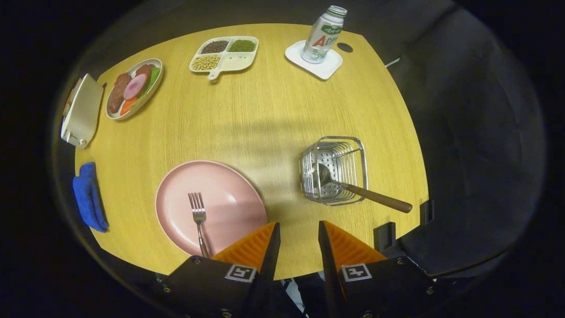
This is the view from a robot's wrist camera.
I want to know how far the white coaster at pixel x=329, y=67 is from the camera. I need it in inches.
14.5 inches
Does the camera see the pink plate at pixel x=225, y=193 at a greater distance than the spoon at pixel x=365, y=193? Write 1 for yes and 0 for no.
1
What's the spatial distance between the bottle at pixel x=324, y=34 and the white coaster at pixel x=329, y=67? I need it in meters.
0.124 meters
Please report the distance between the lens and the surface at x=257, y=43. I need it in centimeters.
33.8 centimeters
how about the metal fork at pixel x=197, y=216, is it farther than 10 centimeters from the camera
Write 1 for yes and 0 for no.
1
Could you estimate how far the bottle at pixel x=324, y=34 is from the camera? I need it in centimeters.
25.3 centimeters
